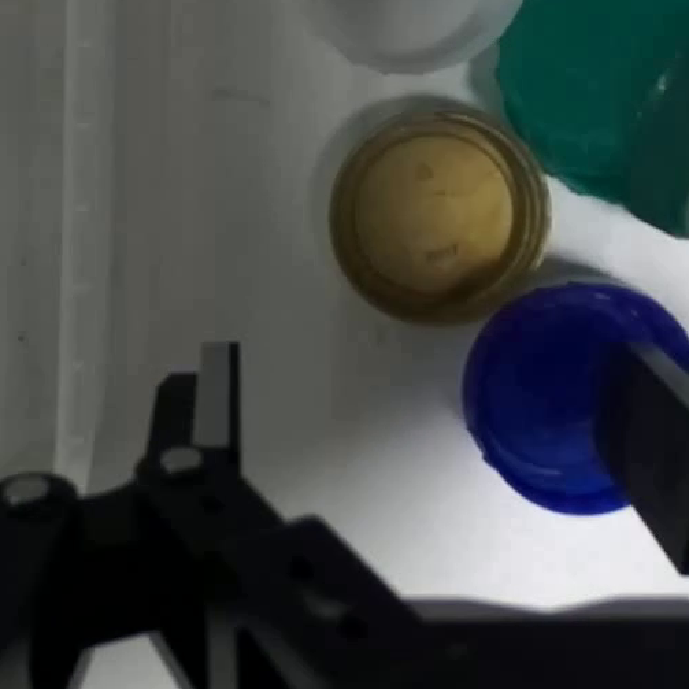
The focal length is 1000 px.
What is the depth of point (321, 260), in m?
0.197
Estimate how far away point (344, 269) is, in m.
0.194
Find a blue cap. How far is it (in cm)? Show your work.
Pixel: (566, 326)
Edges: (514, 488), (622, 288)
Size in the image = sqrt((622 - 514)**2 + (488 - 288)**2) = 227 px
True size ~ 4.3 cm
Depth = focal length * true size / size in the image = 1000 * 4.3 / 227 = 18.9 cm
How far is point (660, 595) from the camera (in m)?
0.200
